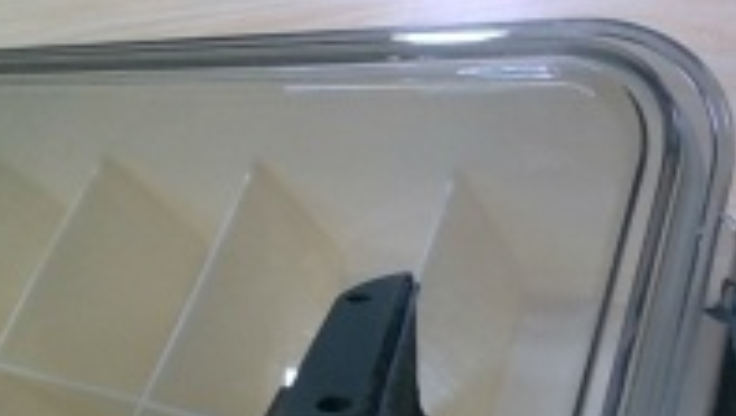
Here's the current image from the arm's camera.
**Question:** Tell me the distance from the viewpoint to the spot at pixel 663,313.
a) 0.459 meters
b) 0.153 meters
c) 0.265 meters
d) 0.088 meters
**Answer:** d

**Question:** Which lies at the greater depth: the spot at pixel 622,232 or the spot at pixel 154,154?
a) the spot at pixel 622,232
b) the spot at pixel 154,154
**Answer:** b

**Question:** Tell me how far into the scene the spot at pixel 693,180 sits, measured from the camera.
a) 0.051 meters
b) 0.171 meters
c) 0.093 meters
**Answer:** c

**Question:** Q: distance between the spot at pixel 154,154 and the spot at pixel 693,180?
a) 0.152 meters
b) 0.247 meters
**Answer:** a

**Question:** Can you estimate how far the spot at pixel 663,313 is from the spot at pixel 440,161?
a) 0.073 meters
b) 0.133 meters
**Answer:** a

**Question:** How far do you reckon the spot at pixel 622,232 is from the spot at pixel 459,124?
a) 0.050 meters
b) 0.024 meters
c) 0.006 meters
d) 0.012 meters
**Answer:** a

